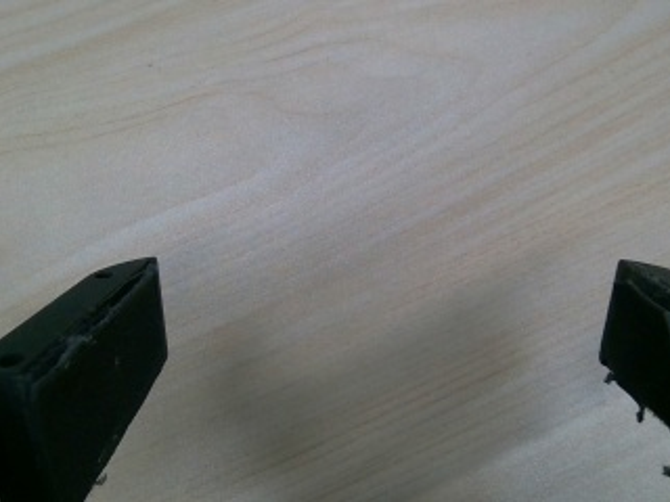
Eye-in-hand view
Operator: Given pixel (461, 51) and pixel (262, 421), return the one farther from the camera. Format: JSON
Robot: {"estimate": "pixel (461, 51)"}
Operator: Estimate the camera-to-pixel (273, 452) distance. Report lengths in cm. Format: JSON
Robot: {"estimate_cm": 11.3}
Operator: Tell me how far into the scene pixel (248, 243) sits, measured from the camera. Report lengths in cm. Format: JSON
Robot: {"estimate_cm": 12.5}
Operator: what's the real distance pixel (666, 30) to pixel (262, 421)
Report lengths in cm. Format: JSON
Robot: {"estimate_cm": 16.4}
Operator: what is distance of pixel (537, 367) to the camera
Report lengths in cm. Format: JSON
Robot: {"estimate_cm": 11.6}
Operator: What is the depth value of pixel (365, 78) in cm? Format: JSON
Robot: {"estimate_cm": 13.4}
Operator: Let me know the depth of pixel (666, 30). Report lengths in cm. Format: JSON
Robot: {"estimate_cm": 13.6}
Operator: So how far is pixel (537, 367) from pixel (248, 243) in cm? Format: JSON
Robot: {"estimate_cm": 8.3}
